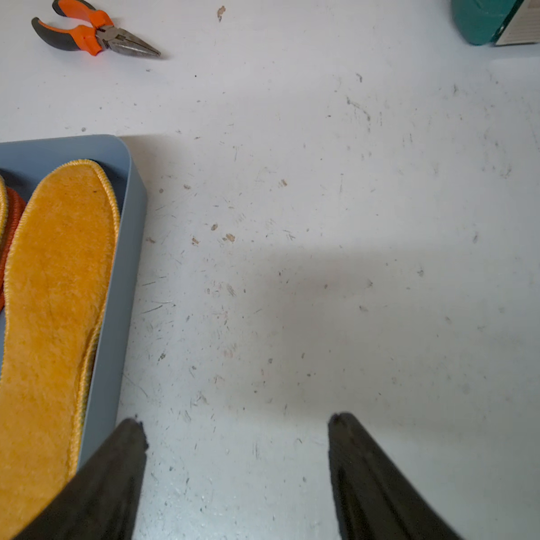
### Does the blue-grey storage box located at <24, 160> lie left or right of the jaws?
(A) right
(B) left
(B) left

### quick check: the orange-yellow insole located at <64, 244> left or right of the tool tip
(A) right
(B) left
(B) left

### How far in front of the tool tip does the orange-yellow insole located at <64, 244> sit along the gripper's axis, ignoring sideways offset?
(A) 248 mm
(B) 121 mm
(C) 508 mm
(B) 121 mm

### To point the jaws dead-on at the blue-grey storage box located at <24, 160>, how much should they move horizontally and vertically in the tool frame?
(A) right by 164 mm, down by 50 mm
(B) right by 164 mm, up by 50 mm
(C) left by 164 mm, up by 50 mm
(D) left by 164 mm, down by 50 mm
(C) left by 164 mm, up by 50 mm

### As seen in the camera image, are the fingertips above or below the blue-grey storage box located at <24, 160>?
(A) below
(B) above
(A) below

